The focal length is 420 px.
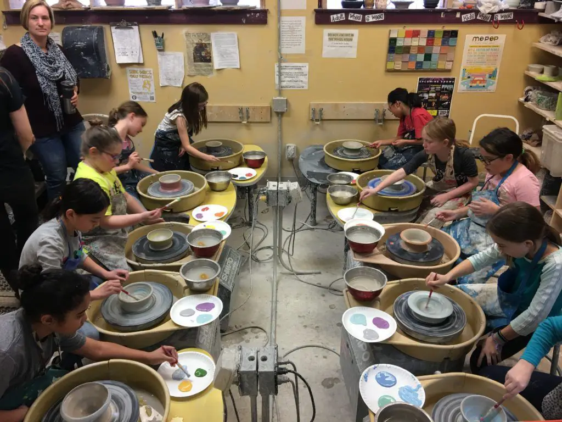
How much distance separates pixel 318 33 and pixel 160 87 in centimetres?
173

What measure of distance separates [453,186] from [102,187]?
255cm

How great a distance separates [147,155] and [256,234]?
172cm

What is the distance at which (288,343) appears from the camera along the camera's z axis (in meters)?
2.83

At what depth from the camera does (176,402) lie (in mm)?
1736

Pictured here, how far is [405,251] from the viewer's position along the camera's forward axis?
2.55 metres

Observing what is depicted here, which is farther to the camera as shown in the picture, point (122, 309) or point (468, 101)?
point (468, 101)

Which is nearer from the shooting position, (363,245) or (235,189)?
(363,245)

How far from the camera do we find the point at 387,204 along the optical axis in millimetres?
3141

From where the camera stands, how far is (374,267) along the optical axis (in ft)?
8.09

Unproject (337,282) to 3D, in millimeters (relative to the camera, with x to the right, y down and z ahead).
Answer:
(462, 582, 3434)

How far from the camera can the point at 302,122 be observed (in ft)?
15.1

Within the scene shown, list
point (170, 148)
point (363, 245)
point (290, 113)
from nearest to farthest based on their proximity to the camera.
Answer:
point (363, 245) < point (170, 148) < point (290, 113)

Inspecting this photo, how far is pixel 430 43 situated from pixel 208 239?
308 cm

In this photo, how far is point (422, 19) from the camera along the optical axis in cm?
414

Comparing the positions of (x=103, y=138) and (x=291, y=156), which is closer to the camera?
(x=103, y=138)

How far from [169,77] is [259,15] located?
3.67 ft

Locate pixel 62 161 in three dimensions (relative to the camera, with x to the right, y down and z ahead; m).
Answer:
(-1.78, -0.40, 3.43)

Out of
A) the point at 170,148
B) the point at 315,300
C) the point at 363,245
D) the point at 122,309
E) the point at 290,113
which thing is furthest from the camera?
the point at 290,113

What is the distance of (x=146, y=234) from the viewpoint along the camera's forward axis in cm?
276

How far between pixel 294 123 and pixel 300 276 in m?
1.85

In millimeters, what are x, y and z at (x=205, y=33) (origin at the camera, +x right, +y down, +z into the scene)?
(-755, -1777, 4227)

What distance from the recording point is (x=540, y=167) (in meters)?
3.87
